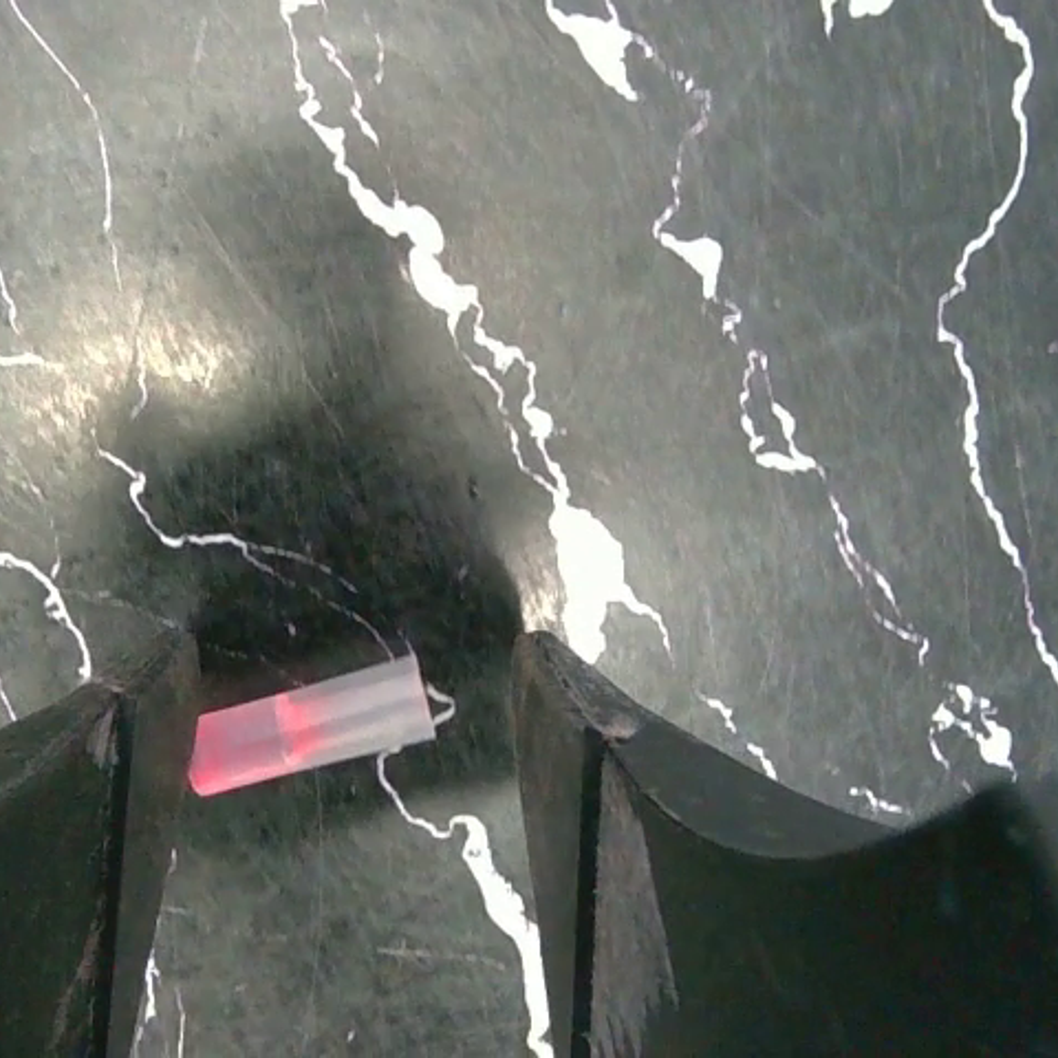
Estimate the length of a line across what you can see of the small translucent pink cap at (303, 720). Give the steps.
Physical span ≈ 1.2 cm
Edges: (296, 690), (315, 764)
Span in the image = √((315 − 296)² + (764 − 690)²) = 76 px
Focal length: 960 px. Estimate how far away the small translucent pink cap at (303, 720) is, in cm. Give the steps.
Distance from the camera = focal length × physical span ÷ span in the image = 960 × 1.2 ÷ 76 = 15.2 cm
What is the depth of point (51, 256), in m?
0.138
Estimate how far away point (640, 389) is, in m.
0.151
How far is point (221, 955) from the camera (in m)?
0.166
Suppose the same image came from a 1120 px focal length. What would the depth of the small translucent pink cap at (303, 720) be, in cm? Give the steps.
Distance from the camera = focal length × physical span ÷ span in the image = 1120 × 1.2 ÷ 76 = 17.7 cm
